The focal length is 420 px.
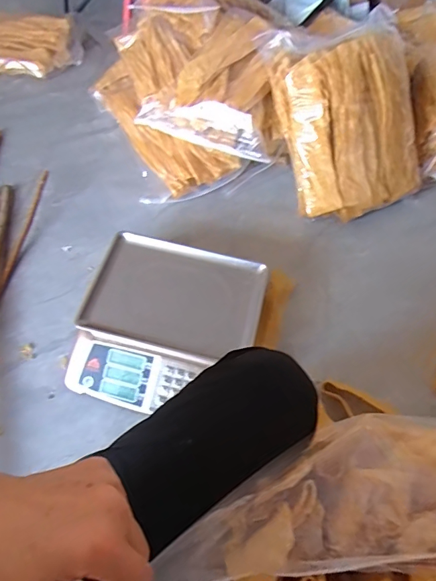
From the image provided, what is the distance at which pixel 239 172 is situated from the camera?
3.654ft

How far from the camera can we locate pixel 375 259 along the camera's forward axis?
3.428 feet

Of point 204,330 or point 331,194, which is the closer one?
point 204,330

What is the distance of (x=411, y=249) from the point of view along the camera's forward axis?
1.073 meters

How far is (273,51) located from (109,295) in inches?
27.46

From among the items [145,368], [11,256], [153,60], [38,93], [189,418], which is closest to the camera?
[189,418]

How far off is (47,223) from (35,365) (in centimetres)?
37.0

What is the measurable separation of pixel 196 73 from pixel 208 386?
88.2cm

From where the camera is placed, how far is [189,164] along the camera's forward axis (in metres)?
1.065

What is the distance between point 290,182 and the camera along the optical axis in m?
1.203

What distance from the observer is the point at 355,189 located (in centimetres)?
103.0

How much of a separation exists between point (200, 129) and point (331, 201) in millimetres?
367

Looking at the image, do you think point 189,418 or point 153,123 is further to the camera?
point 153,123

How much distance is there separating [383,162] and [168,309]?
63.7 centimetres

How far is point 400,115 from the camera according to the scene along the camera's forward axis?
0.993 metres

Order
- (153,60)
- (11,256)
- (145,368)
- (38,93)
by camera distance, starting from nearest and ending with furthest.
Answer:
(145,368), (11,256), (153,60), (38,93)

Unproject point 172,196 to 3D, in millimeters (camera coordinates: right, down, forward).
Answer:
(-114, -238, 1069)

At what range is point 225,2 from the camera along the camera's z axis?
3.839 ft

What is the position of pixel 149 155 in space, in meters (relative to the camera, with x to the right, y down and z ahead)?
(-0.177, -0.347, 1.093)

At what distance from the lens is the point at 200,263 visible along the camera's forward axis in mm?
887

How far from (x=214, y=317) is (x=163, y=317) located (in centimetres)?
10.0

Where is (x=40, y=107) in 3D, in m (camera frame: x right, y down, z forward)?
(-0.543, -0.562, 1.297)

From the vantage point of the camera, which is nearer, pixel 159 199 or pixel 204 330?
pixel 204 330
